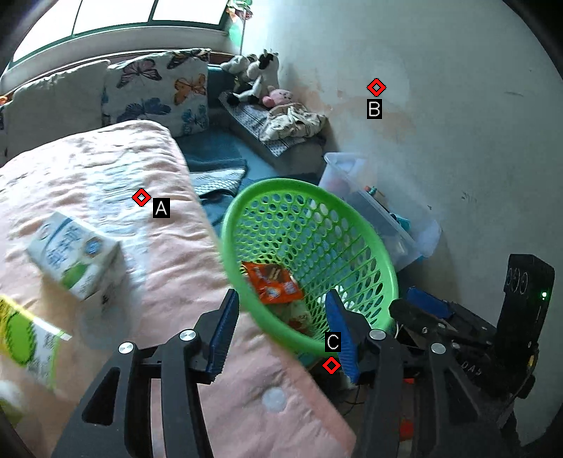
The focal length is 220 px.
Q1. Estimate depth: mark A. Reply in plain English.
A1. 9.4 inches from the camera.

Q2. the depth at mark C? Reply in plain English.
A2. Around 17.4 inches.

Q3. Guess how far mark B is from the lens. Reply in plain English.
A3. Around 26.5 inches.

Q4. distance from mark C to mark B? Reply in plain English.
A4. It's about 39.2 inches.

